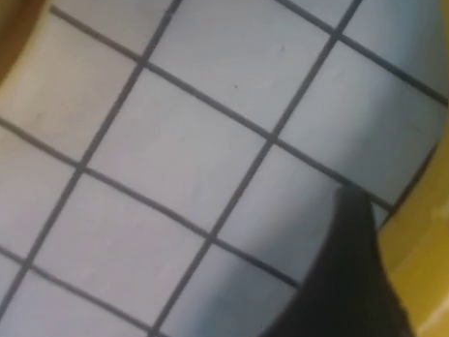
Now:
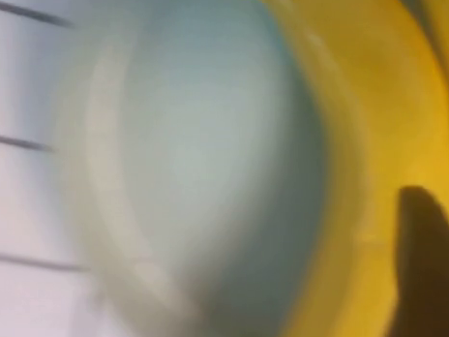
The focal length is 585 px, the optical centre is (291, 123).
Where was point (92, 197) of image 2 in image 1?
out of view
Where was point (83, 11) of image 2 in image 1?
out of view
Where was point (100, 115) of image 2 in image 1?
out of view
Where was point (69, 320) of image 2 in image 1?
out of view
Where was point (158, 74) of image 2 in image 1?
out of view
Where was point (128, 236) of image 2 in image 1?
out of view
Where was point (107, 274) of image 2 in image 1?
out of view
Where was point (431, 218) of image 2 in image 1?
on the gripper
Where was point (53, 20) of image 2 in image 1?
out of view
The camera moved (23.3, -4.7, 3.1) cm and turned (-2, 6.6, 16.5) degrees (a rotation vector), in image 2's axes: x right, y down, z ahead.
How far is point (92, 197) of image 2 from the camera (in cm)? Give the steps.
In image 1: out of view, so can't triangulate
Depth ≈ 21.0 cm
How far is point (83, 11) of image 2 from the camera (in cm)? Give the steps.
In image 1: out of view, so can't triangulate
Depth ≈ 19.4 cm
